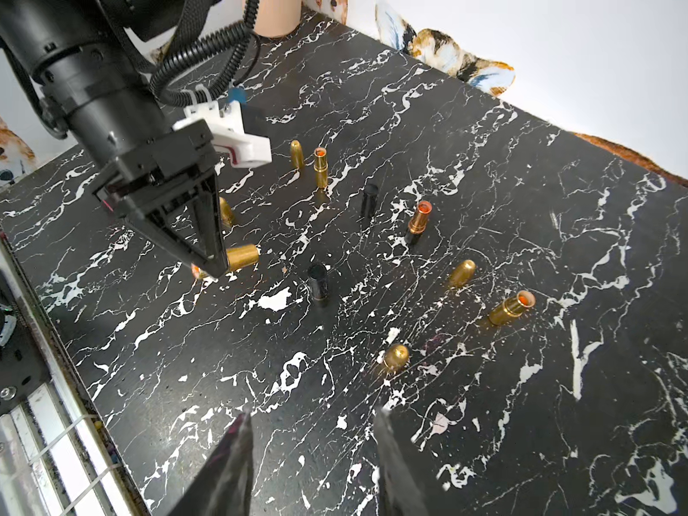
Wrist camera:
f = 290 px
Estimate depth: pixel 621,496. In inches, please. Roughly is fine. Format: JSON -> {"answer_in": 11}
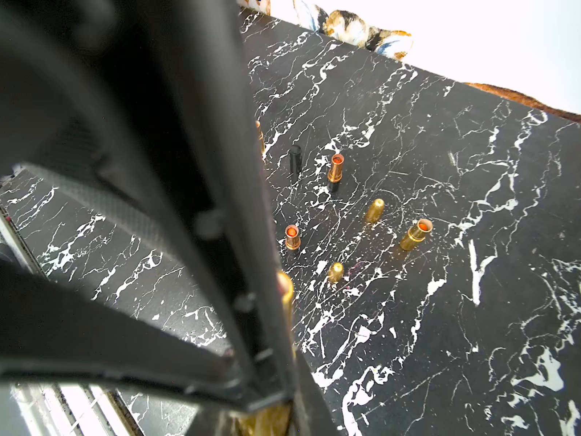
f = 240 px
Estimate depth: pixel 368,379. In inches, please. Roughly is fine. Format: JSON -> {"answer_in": 12}
